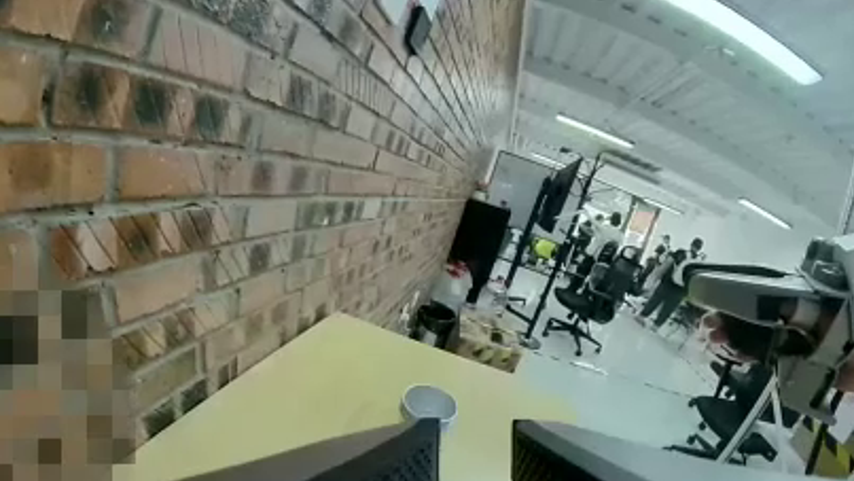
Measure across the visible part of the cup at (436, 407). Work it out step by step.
Real size ≈ 7.8 cm
Endpoints: (404, 397), (456, 414)
Size in the image = √((456 - 404)² + (414 - 397)²) = 55 px
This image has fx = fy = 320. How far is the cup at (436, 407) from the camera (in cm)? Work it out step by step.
Depth = focal length × real size / size in the image = 320 × 7.8 / 55 = 45.4 cm
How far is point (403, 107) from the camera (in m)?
0.741
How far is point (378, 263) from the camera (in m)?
1.013
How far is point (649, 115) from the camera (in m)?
3.422
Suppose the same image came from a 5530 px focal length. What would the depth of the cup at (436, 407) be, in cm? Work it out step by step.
Depth = focal length × real size / size in the image = 5530 × 7.8 / 55 = 784.3 cm
